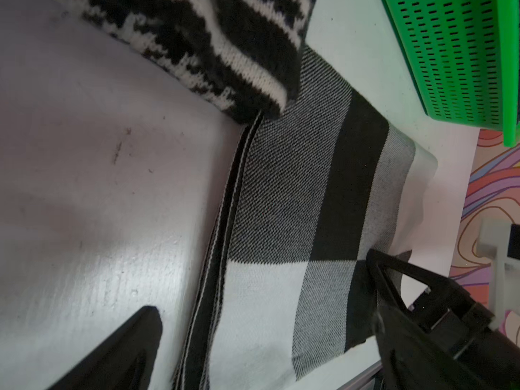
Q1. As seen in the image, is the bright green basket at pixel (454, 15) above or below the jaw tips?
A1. above

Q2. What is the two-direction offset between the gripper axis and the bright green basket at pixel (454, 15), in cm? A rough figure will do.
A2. right 16 / up 12

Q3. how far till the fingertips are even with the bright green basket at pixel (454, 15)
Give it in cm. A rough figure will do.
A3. 18

